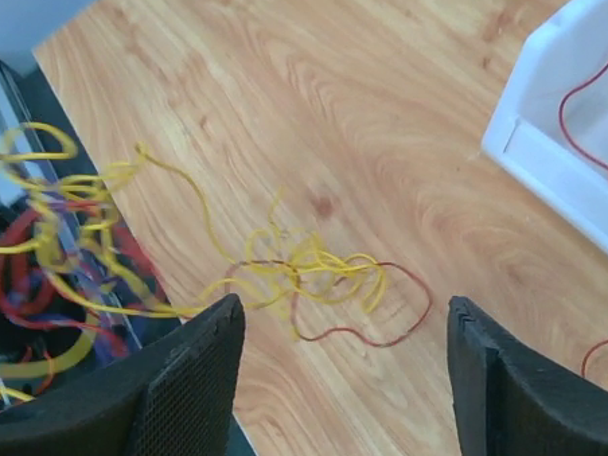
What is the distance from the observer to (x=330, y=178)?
376 millimetres

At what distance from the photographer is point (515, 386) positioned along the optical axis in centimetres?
8.2

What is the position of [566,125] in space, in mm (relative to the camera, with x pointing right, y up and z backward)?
(150, 58, -315)

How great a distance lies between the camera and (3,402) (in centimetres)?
40.4

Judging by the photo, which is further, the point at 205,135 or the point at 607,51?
the point at 205,135

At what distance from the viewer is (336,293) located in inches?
13.37

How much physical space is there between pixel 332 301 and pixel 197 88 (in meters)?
0.217

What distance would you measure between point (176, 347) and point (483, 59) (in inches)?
12.71

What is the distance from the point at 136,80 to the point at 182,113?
0.068 m

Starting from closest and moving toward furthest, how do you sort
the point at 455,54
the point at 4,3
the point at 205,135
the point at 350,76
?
the point at 455,54 → the point at 350,76 → the point at 205,135 → the point at 4,3

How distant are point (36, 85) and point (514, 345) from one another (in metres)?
0.562

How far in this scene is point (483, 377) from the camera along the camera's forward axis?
0.099 metres

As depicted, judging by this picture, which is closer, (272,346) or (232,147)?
(272,346)

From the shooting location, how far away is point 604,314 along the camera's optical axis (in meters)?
0.275

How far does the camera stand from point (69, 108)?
0.510 m

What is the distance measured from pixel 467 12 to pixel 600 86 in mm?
116

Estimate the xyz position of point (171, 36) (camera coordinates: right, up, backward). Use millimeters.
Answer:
(-108, 159, -498)

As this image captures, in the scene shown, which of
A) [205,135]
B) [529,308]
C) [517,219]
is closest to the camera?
[529,308]

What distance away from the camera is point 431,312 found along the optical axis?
31.2cm

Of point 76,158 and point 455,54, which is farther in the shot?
point 76,158

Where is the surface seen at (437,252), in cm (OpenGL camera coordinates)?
(7.7, -1.4, -32.5)

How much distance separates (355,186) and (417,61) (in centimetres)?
10.0

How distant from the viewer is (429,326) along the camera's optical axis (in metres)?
0.309
